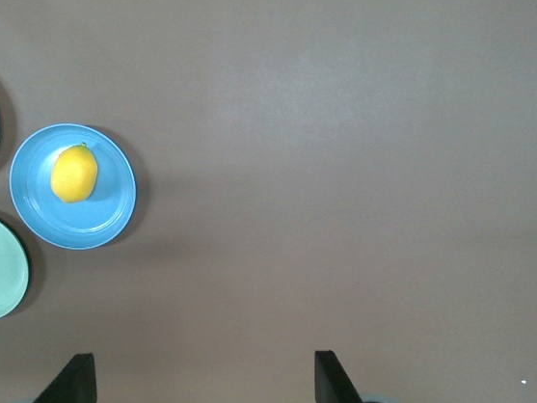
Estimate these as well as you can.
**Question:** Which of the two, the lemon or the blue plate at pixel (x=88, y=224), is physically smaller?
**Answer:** the lemon

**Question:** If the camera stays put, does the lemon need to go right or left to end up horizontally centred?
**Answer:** right

